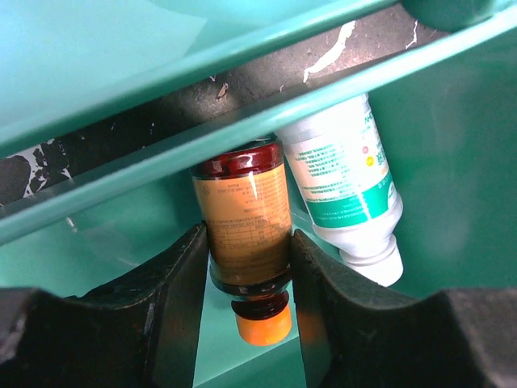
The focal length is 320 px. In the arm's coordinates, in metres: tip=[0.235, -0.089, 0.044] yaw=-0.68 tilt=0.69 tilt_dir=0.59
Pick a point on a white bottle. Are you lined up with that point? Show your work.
White bottle: pixel (333, 147)
Spot straight below the gripper: (248, 236)
Gap right in the picture: about 0.031 m
Gap up in the picture: about 0.042 m
Picture right, in the arm's axes = (cos(yaw), sin(yaw)) = (cos(-0.68), sin(-0.68)) = (0.778, -0.629)
Picture up, in the arm's axes = (-sin(yaw), cos(yaw)) = (0.629, 0.778)
Move = gap right * picture right + gap up * picture up = 0.031 * (0.778, -0.629) + 0.042 * (0.629, 0.778) = (0.051, 0.013) m
New position = tip + move = (0.235, -0.089) + (0.051, 0.013) = (0.286, -0.076) m
Distance to move = sqrt(0.051^2 + 0.013^2) = 0.053 m
Lined up (within 0.02 m)? 0.053 >= 0.02, so no
